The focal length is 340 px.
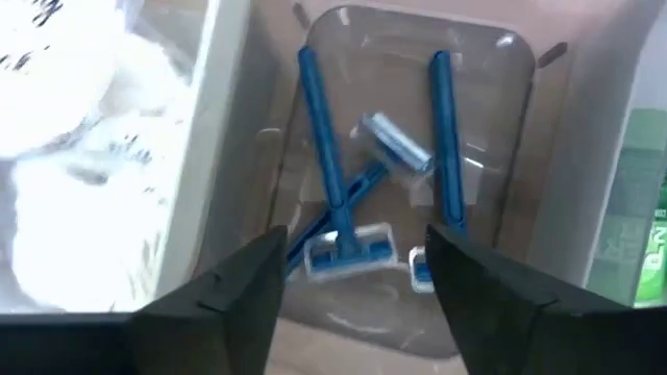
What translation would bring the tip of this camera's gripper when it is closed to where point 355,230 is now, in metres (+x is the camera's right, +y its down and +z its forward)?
(0.002, 0.005, 0.072)

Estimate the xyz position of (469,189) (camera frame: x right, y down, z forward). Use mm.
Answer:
(71, 1, 174)

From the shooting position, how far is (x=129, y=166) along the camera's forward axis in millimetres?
150

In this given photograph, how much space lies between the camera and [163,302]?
6.1cm

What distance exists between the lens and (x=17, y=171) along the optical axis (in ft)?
0.529

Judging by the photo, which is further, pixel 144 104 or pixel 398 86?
pixel 398 86

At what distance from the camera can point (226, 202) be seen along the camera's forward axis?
0.479 feet

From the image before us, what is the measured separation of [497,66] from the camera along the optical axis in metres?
0.172

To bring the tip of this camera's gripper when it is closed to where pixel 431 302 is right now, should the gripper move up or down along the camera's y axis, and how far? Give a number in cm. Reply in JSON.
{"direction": "down", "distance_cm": 4.2}

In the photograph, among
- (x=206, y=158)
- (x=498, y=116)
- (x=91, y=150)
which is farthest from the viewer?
(x=498, y=116)

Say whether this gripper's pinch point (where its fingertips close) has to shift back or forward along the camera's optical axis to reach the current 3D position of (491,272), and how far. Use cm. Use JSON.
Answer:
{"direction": "back", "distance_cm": 3.7}

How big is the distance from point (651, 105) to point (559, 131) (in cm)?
3.2

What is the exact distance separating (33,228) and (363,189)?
16.2 centimetres

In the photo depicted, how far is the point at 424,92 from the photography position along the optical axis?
178 millimetres

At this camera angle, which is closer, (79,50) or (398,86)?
(79,50)

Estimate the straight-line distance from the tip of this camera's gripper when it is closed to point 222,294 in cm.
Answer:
5.5

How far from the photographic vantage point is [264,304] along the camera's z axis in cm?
8.1

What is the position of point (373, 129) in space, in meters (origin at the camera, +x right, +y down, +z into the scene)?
(0.021, -0.029, 0.171)

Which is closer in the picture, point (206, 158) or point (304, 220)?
point (206, 158)

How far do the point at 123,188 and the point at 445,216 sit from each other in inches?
5.92

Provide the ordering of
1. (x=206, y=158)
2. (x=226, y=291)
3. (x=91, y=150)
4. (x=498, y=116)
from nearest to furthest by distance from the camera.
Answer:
(x=226, y=291)
(x=206, y=158)
(x=91, y=150)
(x=498, y=116)

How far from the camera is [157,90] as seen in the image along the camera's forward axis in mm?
149

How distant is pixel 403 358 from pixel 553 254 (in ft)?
0.306

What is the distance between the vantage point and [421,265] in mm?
169

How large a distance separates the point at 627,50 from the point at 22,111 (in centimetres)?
22.6

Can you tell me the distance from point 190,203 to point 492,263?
0.097m

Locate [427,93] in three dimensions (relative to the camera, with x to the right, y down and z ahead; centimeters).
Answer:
(5.0, -4.9, 17.8)
